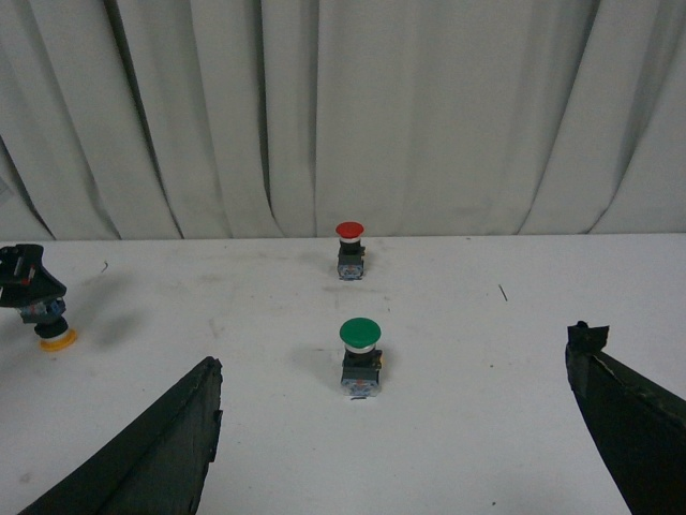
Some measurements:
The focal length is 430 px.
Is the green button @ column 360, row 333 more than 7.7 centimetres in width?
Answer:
no
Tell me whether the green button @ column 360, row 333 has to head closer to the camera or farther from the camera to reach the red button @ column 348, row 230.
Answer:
farther
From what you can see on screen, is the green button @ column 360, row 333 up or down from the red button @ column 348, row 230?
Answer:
down
